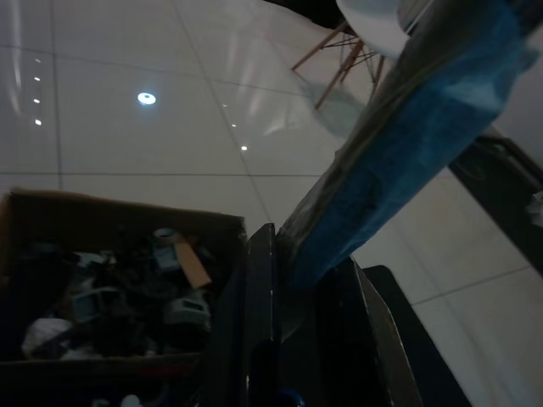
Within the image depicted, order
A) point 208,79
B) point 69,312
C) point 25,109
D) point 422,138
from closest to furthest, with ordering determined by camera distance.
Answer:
1. point 422,138
2. point 69,312
3. point 25,109
4. point 208,79

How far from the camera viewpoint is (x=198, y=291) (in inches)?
24.93

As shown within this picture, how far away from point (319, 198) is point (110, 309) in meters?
0.567

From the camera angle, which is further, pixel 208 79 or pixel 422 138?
pixel 208 79

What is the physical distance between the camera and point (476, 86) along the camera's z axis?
0.180ft

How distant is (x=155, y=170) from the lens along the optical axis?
0.878 m

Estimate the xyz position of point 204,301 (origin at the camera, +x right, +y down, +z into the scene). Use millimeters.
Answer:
(-124, 181, 626)

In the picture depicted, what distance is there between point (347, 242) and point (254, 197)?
2.950 feet

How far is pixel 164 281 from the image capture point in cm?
61.0

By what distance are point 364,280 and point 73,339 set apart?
0.557 m

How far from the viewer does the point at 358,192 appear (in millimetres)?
60

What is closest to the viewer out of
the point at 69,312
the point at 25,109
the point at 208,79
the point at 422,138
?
the point at 422,138

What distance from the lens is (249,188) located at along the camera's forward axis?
38.40 inches

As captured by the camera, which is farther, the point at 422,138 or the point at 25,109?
the point at 25,109

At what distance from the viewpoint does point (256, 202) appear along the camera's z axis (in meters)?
0.955

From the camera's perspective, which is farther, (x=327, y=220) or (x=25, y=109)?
(x=25, y=109)

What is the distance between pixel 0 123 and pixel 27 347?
0.597 m

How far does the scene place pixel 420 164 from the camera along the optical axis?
6.1 centimetres

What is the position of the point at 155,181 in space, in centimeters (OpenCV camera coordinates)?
(-29.2, -5.4, 85.9)

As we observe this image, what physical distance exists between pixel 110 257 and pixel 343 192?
0.641 m

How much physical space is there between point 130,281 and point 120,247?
9.1cm

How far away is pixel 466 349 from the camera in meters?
0.923

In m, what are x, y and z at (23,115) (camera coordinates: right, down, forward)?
(-0.607, -0.212, 0.832)
